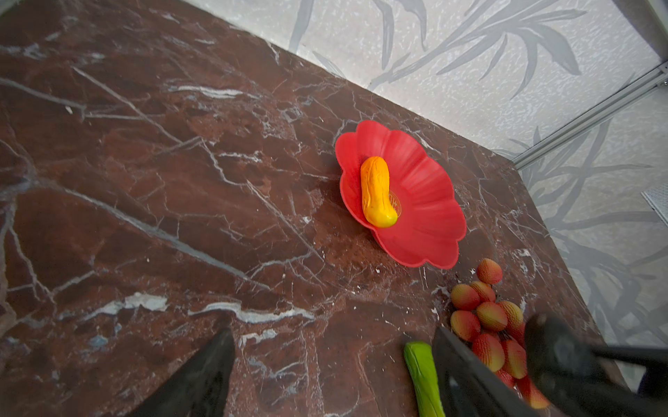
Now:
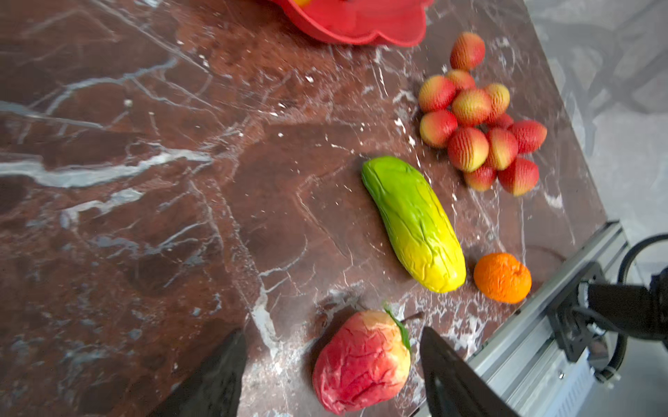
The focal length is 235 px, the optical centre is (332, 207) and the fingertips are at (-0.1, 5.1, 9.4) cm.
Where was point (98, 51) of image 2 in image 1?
[278, 246]
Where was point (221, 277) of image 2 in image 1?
[302, 408]
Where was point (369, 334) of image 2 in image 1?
out of view
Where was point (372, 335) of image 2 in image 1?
out of view
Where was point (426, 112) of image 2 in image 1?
[456, 308]
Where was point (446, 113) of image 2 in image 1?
[471, 315]
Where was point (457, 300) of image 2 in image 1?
out of view
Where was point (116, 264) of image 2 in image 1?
[253, 379]
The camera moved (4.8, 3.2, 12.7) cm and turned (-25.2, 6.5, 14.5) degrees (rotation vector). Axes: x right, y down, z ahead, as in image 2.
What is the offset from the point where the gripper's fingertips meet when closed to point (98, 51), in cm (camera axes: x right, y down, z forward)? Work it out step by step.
Same point in image 1: (278, 246)
Lens distortion: small
Without the rotation = (278, 246) rotated by (25.2, -6.5, -14.5) degrees = (247, 158)
Shift in x = 247 - 98 = 149 px
Pixels from centre = 247 - 332 = -85 px
Depth = (focal length × move right - pixels from centre × move ahead) / shift = (235 × 4.8 - (-85) × 12.7) / 149 = (1128 - (-1079.5)) / 149 = 2207.5 / 149 = 14.8 cm
Right of the camera ≈ -14.8 cm
Down from the camera ≈ -9.2 cm
Offset = (right, down, depth) - fingertips = (-14.8, -9.2, 14.8) - (-0.1, 5.1, 9.4) = (-14.7, -14.3, 5.4) cm
Between the fingers? no
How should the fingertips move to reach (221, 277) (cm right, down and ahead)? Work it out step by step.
Same point in image 1: (302, 408)
Lens distortion: small
Without the rotation = (302, 408) rotated by (25.2, -6.5, -14.5) degrees = (313, 277)
Shift in x = 313 - 221 = 92 px
Pixels from centre = 313 - 332 = -19 px
Depth = (focal length × move right - pixels from centre × move ahead) / shift = (235 × 4.8 - (-19) × 12.7) / 92 = (1128 - (-241.3)) / 92 = 1369.3 / 92 = 14.9 cm
Right of the camera ≈ -7.1 cm
Down from the camera ≈ 4.1 cm
Offset = (right, down, depth) - fingertips = (-7.1, 4.1, 14.9) - (-0.1, 5.1, 9.4) = (-7.0, -1.0, 5.5) cm
Between the fingers? no
